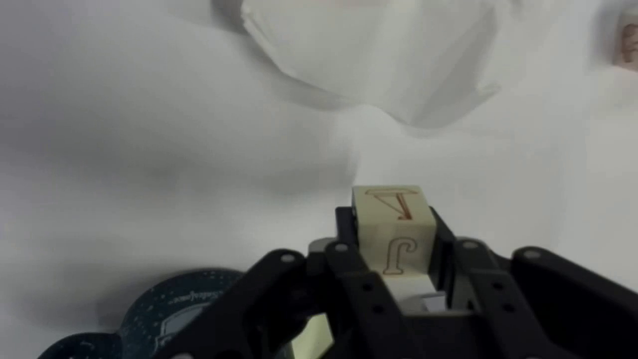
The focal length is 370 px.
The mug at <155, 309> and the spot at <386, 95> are 15.6 cm apart.
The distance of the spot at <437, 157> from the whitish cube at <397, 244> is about 8.2 cm.
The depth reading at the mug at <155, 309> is 18.4 cm.
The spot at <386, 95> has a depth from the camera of 17.2 cm.
